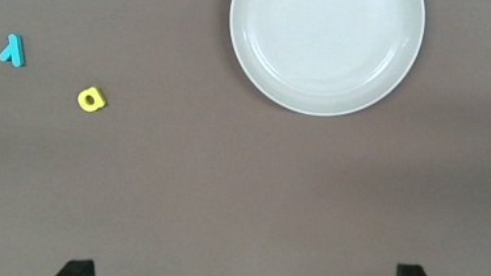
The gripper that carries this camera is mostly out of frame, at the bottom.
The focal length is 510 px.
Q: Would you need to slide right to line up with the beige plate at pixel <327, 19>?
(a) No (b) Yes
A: b
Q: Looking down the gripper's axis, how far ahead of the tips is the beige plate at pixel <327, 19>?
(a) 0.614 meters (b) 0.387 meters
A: b
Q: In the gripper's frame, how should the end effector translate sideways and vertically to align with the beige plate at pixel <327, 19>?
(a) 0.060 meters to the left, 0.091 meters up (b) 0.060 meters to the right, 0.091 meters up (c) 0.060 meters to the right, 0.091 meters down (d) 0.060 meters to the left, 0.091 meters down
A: b
